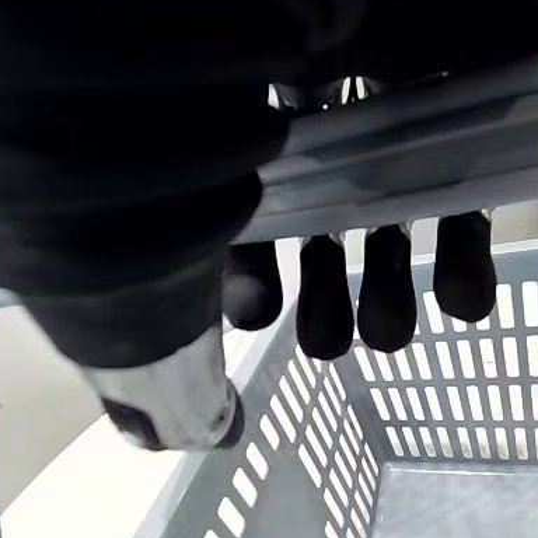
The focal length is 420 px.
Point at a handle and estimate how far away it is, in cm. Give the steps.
Location: (506, 98)
Edges: (494, 74), (519, 200)
Apparent size = sqrt((519 - 494)^2 + (200 - 74)^2) = 128 px
Physical size: about 2.6 cm
Depth = focal length * physical size / apparent size = 420 * 2.6 / 128 = 8.5 cm
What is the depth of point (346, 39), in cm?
7.4
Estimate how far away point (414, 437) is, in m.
0.34
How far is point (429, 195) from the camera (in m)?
0.09
